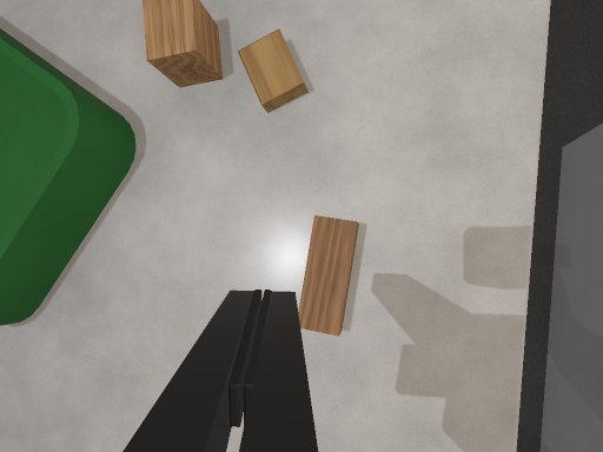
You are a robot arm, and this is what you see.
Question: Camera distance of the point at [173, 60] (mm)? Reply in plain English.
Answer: That's 229 mm.

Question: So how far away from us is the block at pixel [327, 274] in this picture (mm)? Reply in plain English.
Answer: Around 218 mm.

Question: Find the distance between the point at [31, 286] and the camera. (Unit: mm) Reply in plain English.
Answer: It's 252 mm away.

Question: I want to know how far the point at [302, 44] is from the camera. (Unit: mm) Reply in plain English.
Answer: Maybe 249 mm.

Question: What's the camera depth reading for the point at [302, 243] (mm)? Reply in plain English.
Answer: Close to 241 mm.

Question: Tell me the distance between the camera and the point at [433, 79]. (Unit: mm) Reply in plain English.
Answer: I'd say 233 mm.

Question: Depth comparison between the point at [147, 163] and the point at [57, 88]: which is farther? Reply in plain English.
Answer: The point at [147, 163] is further away.

